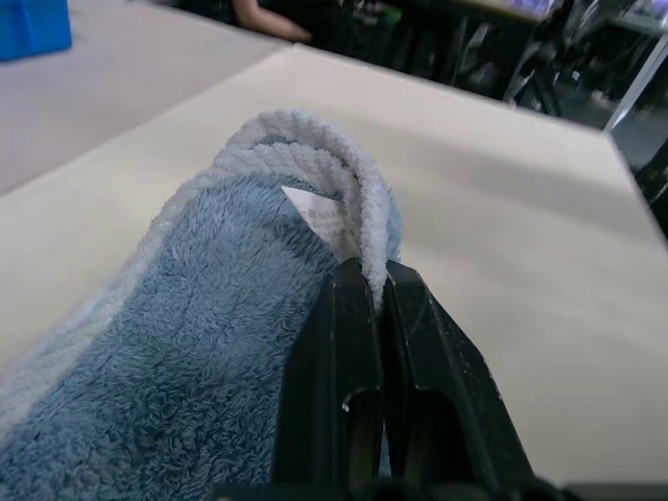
- What's the depth of point (61, 462) in this frame?
- The camera is 7.8 cm from point (61, 462).
- What's the camera depth reading for point (444, 318)?
- 7.2 cm, roughly.
- Which is more close to camera, point (264, 176) or point (47, 44)?
- Point (264, 176) is closer to the camera.
- How much is the distance from point (264, 176) to point (241, 326)?
- I'd say 4.1 cm.
- What's the depth to point (143, 300)?
- 10.2 cm, roughly.
- distance from camera to point (280, 227)?
- Depth: 11.0 cm.
- need distance point (444, 318) to point (143, 300)
- Roughly 7.3 cm in a straight line.
- Compute the depth of point (241, 326) in camera coordinates.
- It's about 10.0 cm away.
